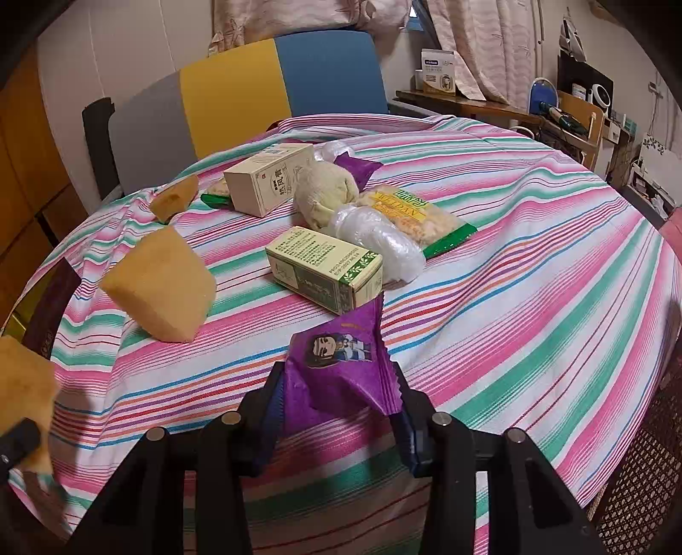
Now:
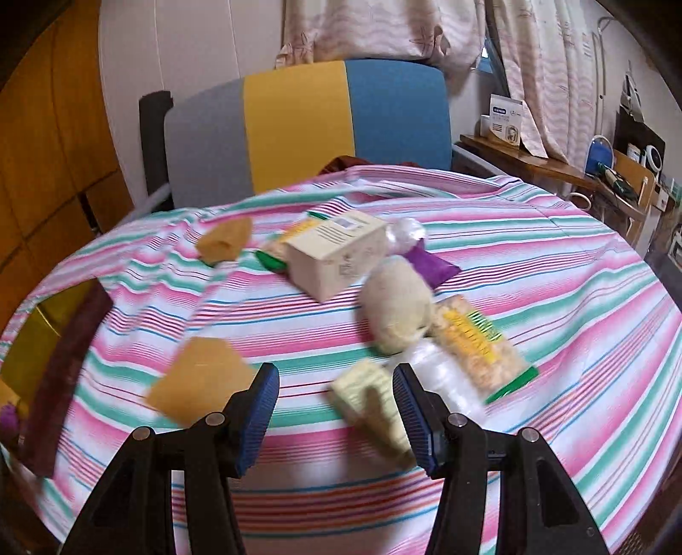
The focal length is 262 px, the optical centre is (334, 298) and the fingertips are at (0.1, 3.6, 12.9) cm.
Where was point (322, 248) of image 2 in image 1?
[255, 167]
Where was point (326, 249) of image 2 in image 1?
[258, 167]
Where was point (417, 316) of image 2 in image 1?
[340, 191]
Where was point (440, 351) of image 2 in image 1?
[365, 208]
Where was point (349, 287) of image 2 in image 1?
[285, 202]
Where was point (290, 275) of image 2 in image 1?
[233, 206]
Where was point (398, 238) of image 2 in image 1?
[327, 159]
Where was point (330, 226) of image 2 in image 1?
[262, 155]
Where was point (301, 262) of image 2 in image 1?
[239, 186]
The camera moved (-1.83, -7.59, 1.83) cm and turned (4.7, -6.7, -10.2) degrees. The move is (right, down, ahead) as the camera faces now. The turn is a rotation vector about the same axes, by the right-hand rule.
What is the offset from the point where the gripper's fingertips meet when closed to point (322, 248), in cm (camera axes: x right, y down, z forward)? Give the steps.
Same point in image 1: (255, 167)
Lens distortion: too large to triangulate
Estimated depth ≈ 22.5 cm
Right of the camera = (x - centre x) * depth / focal length = (322 - 334) * 22.5 / 262 = -1.0 cm
Down from the camera = (y - centre y) * depth / focal length = (248 - 298) * 22.5 / 262 = -4.3 cm
From the fingertips = (right, down, depth) - fingertips = (-1.0, -4.3, 22.5) - (0.1, 3.6, 12.9) = (-1.1, -7.9, 9.6) cm
Would the fingertips close on that exact spot? no
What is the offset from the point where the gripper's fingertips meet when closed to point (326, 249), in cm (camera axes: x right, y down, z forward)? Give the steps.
Same point in image 1: (258, 167)
Lens distortion: too large to triangulate
Estimated depth ≈ 22.5 cm
Right of the camera = (x - centre x) * depth / focal length = (326 - 334) * 22.5 / 262 = -0.7 cm
Down from the camera = (y - centre y) * depth / focal length = (249 - 298) * 22.5 / 262 = -4.2 cm
From the fingertips = (right, down, depth) - fingertips = (-0.7, -4.2, 22.5) - (0.1, 3.6, 12.9) = (-0.8, -7.8, 9.6) cm
Would the fingertips close on that exact spot? no
